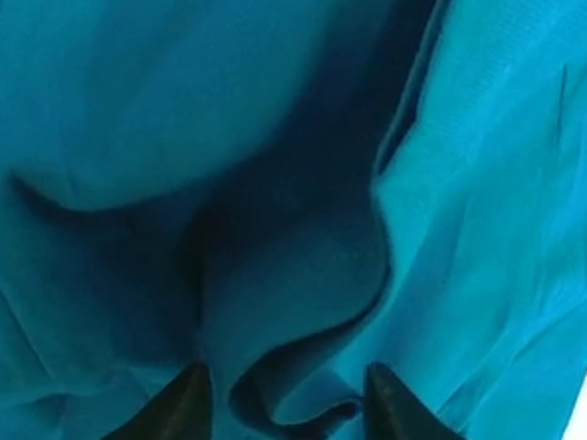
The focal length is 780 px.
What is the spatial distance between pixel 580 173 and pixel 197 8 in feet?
0.371

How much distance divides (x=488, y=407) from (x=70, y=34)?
0.146 metres

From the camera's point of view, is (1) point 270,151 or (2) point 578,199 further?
(2) point 578,199

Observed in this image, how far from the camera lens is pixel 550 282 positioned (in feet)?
0.651

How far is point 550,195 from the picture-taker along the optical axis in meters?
0.200

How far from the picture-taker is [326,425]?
0.512 feet

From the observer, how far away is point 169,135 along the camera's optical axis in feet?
0.462

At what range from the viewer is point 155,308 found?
0.484ft

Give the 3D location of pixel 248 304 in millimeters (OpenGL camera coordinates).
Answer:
(-8, -16, -144)

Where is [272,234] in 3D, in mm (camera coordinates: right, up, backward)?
(-4, -3, -147)

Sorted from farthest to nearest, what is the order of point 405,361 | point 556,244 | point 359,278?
point 556,244 → point 405,361 → point 359,278

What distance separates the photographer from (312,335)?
0.449 feet

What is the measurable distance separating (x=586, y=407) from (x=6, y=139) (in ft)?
0.647

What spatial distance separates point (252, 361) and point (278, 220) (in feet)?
0.088

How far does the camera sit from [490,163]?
19.4cm

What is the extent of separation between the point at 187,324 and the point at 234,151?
34 mm

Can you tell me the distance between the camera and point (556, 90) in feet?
0.659

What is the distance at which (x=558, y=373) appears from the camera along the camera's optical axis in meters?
0.222

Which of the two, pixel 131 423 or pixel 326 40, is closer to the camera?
pixel 131 423

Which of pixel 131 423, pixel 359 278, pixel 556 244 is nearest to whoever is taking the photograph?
pixel 131 423

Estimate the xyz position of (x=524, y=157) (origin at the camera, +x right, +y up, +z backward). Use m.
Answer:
(0.058, 0.015, -0.197)

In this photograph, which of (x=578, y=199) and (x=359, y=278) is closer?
(x=359, y=278)

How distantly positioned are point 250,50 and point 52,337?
6.3 cm
